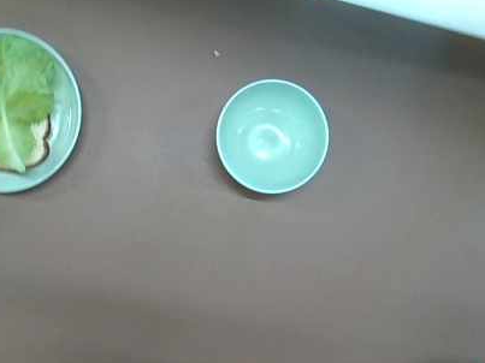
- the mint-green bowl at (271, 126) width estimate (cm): 13.4
